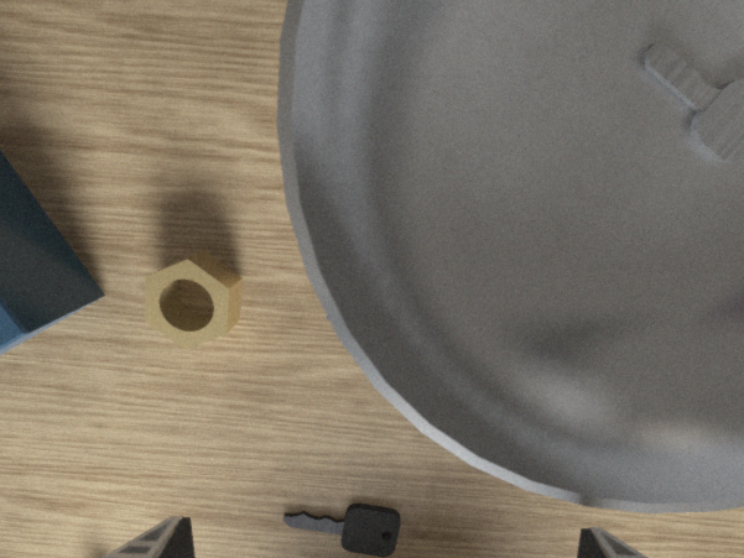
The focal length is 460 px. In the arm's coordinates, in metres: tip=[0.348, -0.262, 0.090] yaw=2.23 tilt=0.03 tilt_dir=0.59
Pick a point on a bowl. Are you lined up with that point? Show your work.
Bowl: at (539, 235)
Going straight down, the gripper lands at: (384, 431)
Offset right in the picture ~ 0.047 m
Offset up in the picture ~ 0.072 m
Picture right, in the arm's axes = (cos(yaw), sin(yaw)) = (cos(2.23), sin(2.23)) = (-0.612, 0.790)
Picture up, in the arm's axes = (-sin(yaw), cos(yaw)) = (-0.790, -0.612)
Move = offset right * picture right + offset up * picture up = 0.047 * (-0.612, 0.790) + 0.072 * (-0.790, -0.612) = (-0.086, -0.007) m
New position = tip + move = (0.348, -0.262) + (-0.086, -0.007) = (0.262, -0.269) m
Distance to move = sqrt((-0.086)**2 + (-0.007)**2) = 0.086 m
Lined up (within 0.02 m)? 0.086 >= 0.02, so no
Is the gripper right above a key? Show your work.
Key: at (355, 527)
Going straight down, the gripper lands at: (384, 431)
Offset right in the picture ~ -0.010 m
Offset up in the picture ~ -0.041 m
Picture right, in the arm's axes = (cos(yaw), sin(yaw)) = (cos(2.23), sin(2.23)) = (-0.612, 0.790)
Picture up, in the arm's axes = (-sin(yaw), cos(yaw)) = (-0.790, -0.612)
Move = offset right * picture right + offset up * picture up = -0.010 * (-0.612, 0.790) + (-0.041) * (-0.790, -0.612) = (0.039, 0.017) m
New position = tip + move = (0.348, -0.262) + (0.039, 0.017) = (0.387, -0.245) m
Distance to move = sqrt(0.039**2 + 0.017**2) = 0.043 m
Lined up (within 0.02 m)? 0.043 >= 0.02, so no
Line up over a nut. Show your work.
Nut: at (177, 314)
Going straight down, the gripper lands at: (384, 431)
Offset right in the picture ~ -0.067 m
Offset up in the picture ~ 0.046 m
Picture right, in the arm's axes = (cos(yaw), sin(yaw)) = (cos(2.23), sin(2.23)) = (-0.612, 0.790)
Picture up, in the arm's axes = (-sin(yaw), cos(yaw)) = (-0.790, -0.612)
Move = offset right * picture right + offset up * picture up = -0.067 * (-0.612, 0.790) + 0.046 * (-0.790, -0.612) = (0.005, -0.081) m
New position = tip + move = (0.348, -0.262) + (0.005, -0.081) = (0.353, -0.343) m
Distance to move = sqrt(0.005**2 + (-0.081)**2) = 0.081 m
Lined up already (within 0.02 m)? 0.081 >= 0.02, so no
